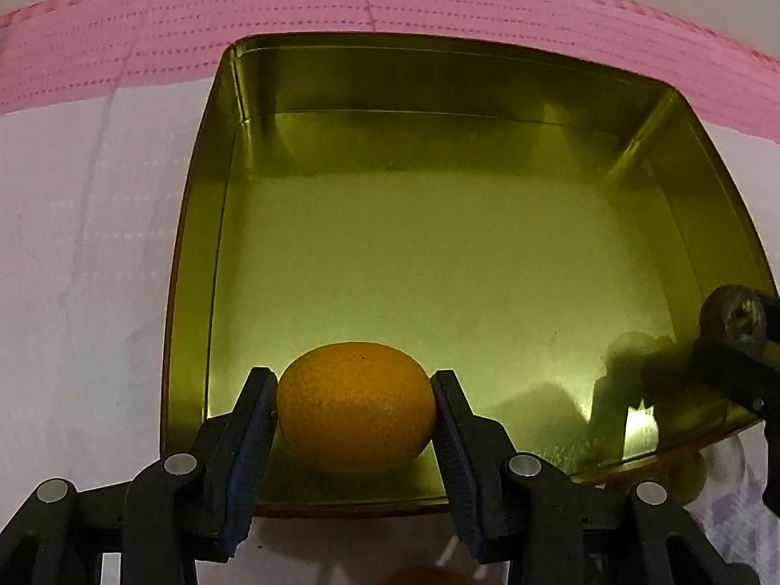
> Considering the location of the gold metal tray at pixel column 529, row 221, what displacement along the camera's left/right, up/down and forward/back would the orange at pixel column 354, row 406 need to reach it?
81 mm right, then 52 mm up, then 92 mm forward
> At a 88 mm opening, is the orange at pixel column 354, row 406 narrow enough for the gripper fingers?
yes
